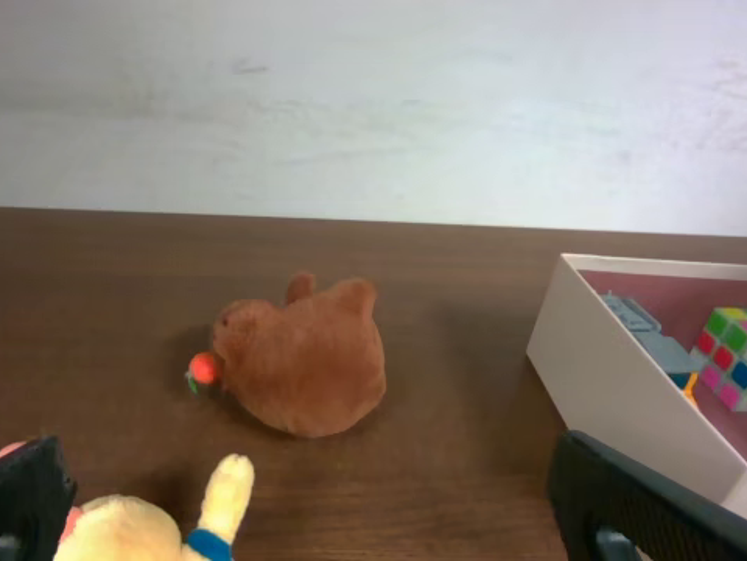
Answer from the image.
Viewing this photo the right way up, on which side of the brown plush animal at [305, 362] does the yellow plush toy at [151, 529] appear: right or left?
Left
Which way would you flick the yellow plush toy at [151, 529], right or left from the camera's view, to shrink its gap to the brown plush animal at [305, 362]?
Right
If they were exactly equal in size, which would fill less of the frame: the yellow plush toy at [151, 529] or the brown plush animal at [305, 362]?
The brown plush animal
